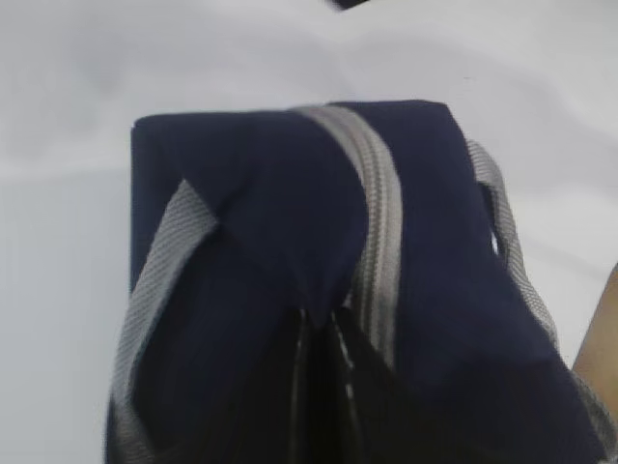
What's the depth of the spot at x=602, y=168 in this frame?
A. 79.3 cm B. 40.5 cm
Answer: B
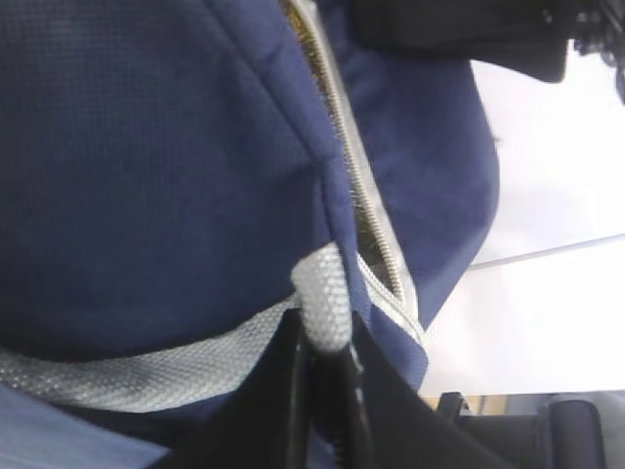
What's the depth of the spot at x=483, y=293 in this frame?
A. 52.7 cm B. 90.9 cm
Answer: B
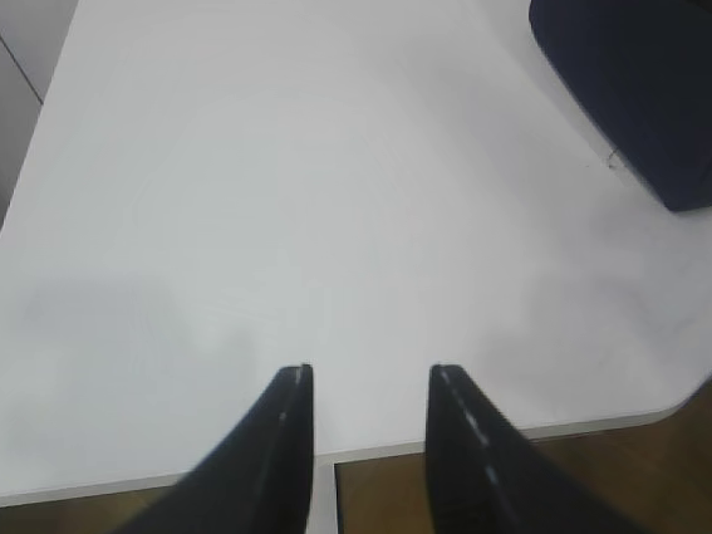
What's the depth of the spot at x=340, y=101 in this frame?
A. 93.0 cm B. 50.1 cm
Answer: B
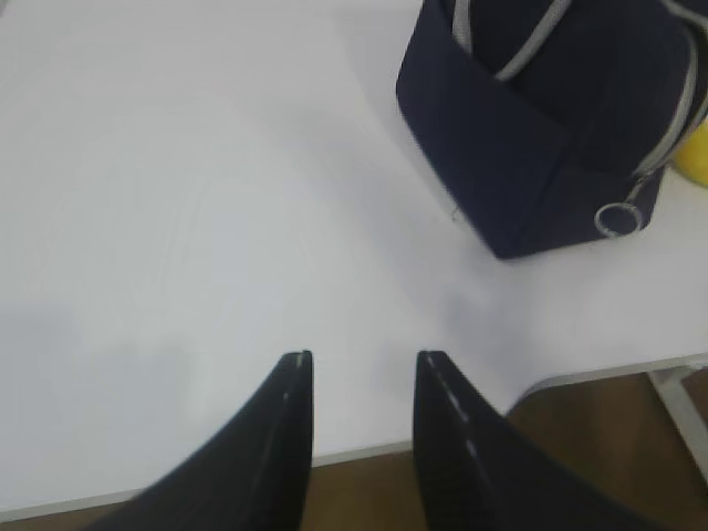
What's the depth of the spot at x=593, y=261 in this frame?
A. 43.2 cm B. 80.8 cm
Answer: A
